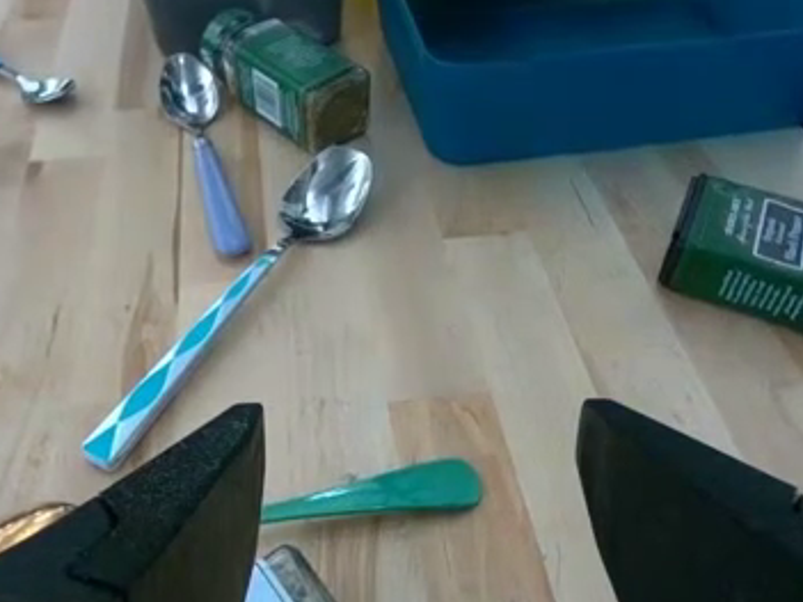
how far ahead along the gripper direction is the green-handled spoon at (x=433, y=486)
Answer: 0.138 m forward.
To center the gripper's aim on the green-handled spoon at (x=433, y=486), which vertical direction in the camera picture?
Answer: Needs to go down.
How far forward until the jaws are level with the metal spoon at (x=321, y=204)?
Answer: 0.267 m from the fingertips.
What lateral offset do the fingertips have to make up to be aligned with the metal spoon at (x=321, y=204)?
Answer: Just about 0.029 m left.
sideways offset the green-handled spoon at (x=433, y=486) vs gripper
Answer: Probably 0.018 m right.
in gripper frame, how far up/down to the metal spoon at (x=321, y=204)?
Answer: You'd move 0.025 m down.
